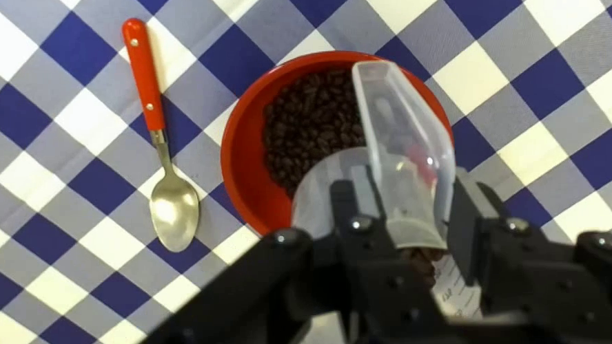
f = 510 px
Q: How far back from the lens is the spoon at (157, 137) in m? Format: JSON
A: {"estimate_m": 0.413}
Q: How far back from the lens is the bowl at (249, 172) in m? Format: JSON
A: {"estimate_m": 0.401}
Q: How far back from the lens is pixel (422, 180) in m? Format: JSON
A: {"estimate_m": 0.167}
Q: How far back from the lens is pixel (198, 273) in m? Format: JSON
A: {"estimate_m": 0.490}
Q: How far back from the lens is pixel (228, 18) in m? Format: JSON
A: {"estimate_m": 0.373}
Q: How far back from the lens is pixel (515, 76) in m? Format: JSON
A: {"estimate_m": 0.390}
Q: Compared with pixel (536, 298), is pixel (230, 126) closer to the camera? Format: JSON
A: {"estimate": false}
